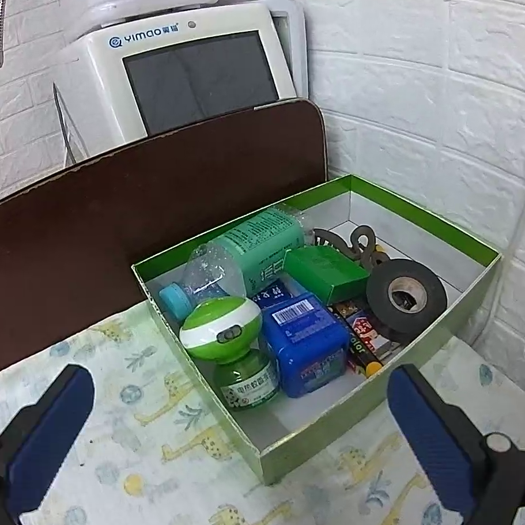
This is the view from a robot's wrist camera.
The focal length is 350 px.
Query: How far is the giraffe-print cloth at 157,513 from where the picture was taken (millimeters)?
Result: ~197 mm
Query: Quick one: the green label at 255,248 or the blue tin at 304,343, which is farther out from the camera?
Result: the green label
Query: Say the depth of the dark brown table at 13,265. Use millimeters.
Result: ~250 mm
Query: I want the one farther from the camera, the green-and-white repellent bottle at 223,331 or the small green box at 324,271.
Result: the small green box
